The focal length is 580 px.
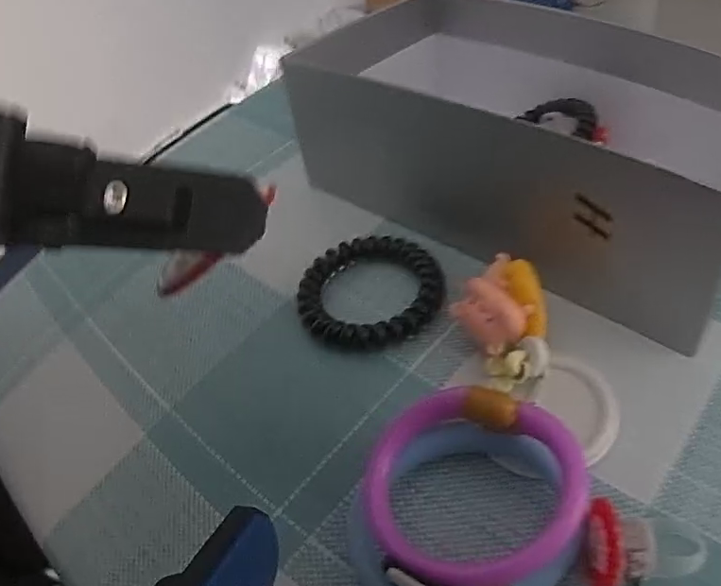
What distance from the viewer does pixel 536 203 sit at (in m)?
0.171

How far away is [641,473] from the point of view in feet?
0.456

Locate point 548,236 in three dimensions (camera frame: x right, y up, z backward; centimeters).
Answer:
(5.8, 1.8, -17.5)

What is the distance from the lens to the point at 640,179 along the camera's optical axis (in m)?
0.137

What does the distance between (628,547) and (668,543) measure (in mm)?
21

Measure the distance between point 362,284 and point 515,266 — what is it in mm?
63

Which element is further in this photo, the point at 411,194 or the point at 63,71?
the point at 63,71

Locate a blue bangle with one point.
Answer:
(545, 581)

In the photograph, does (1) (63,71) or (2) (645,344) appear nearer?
(2) (645,344)

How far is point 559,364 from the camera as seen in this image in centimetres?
16.7

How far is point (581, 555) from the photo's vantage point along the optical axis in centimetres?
12.2

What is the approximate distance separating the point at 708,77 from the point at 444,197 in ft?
0.378

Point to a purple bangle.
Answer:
[473,497]

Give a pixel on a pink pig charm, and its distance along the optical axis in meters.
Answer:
(505,308), 0.163 meters

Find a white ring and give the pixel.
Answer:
[585, 417]

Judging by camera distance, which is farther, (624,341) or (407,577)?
(624,341)

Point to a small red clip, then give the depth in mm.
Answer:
(604, 554), 113 mm

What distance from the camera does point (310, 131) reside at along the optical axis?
0.236 metres

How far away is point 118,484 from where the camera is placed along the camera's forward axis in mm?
173

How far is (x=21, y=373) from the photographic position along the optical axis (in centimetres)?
22.0

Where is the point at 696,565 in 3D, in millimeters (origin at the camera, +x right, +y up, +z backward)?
(82, -69, -117)

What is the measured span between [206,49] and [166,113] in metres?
0.144
